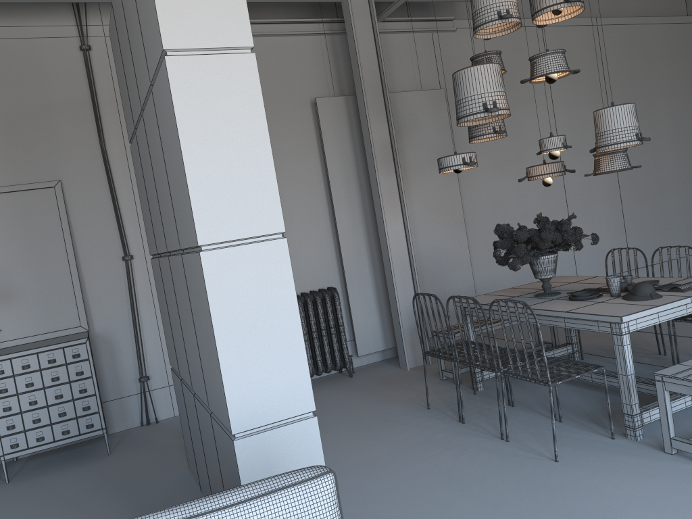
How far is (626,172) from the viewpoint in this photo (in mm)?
8484

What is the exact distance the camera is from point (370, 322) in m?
6.66

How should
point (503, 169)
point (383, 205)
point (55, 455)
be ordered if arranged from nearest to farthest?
point (55, 455)
point (383, 205)
point (503, 169)

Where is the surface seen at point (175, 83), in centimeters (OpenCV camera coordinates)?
(-71, -73, 249)

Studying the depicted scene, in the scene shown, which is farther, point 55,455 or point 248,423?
point 55,455

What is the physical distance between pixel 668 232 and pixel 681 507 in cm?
688

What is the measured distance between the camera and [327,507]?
170 cm

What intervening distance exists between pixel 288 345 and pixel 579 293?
269 cm

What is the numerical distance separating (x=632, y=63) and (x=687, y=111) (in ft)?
4.20

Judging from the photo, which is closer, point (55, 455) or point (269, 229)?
point (269, 229)

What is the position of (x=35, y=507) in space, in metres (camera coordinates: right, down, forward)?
(-2.19, 1.75, 4.22)

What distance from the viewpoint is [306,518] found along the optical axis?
5.49ft

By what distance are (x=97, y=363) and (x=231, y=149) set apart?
392 cm

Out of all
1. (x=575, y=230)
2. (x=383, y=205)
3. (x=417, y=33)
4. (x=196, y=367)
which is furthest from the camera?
(x=417, y=33)

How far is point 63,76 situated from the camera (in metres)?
5.61

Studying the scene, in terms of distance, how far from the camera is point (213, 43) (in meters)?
2.55

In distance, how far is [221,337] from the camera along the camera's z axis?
2549 mm

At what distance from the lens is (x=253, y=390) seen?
2601 millimetres

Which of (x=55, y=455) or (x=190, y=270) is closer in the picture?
(x=190, y=270)

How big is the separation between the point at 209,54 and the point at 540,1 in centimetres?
281

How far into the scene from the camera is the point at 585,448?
3714mm

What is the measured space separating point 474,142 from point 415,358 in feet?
7.88

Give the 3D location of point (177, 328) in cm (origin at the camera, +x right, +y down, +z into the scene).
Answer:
(-103, 42, 365)
